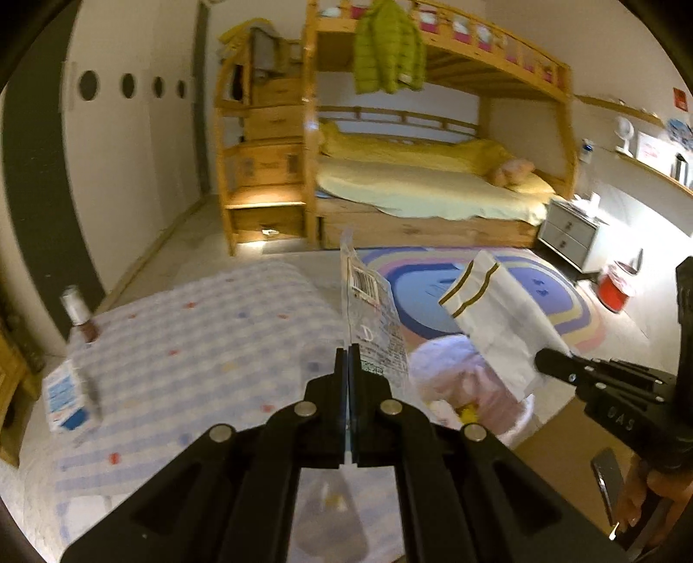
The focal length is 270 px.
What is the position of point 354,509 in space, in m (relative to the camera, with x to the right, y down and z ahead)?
(0.007, 0.171, 0.160)

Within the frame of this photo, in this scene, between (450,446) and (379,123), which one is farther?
(379,123)

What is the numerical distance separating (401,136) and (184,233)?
2.17 m

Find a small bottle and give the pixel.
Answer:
(80,314)

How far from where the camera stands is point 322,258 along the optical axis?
1.33 m

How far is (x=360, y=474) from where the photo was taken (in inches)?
7.36

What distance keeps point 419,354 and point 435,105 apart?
8.944 ft

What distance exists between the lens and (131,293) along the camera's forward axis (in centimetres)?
105.8

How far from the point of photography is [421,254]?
138.6 centimetres

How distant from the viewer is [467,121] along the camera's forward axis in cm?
223.7

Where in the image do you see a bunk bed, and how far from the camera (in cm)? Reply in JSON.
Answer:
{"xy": [433, 190], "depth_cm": 128.9}

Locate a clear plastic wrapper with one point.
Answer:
(372, 315)

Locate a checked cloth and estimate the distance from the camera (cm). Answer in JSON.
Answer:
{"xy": [195, 329], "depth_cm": 32.0}

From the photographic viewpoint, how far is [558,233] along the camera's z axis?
1.28 m

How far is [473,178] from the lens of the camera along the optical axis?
1.81 m

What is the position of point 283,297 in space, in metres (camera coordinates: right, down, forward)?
(-0.090, 0.007, 0.383)

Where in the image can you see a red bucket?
(615, 290)

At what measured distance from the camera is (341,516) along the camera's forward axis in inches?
6.07

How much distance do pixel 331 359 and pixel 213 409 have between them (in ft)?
0.46

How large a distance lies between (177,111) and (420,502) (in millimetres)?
2343

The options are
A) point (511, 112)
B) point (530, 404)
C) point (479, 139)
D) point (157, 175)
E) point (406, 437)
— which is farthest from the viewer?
point (479, 139)

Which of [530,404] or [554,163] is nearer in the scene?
[530,404]
